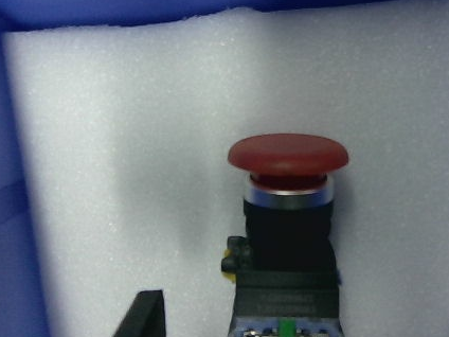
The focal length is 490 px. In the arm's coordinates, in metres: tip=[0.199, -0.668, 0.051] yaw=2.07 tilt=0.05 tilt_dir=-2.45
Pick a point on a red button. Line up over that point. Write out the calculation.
Red button: pixel (288, 229)
Going straight down, the gripper lands at: (319, 300)
Gap right in the image ≈ -0.010 m
Gap up in the image ≈ 0.025 m
Image right, in the arm's axes = (cos(yaw), sin(yaw)) = (cos(2.07), sin(2.07)) = (-0.479, 0.878)
Image up, in the arm's axes = (-sin(yaw), cos(yaw)) = (-0.878, -0.479)
Move = gap right × image right + gap up × image up = -0.010 × (-0.479, 0.878) + 0.025 × (-0.878, -0.479) = (-0.017, -0.021) m
Goal = tip + move = (0.199, -0.668) + (-0.017, -0.021) = (0.182, -0.689) m
Length of the move = √((-0.017)² + (-0.021)²) = 0.027 m
Already lined up (within 0.02 m)? 0.027 ≥ 0.02, so no
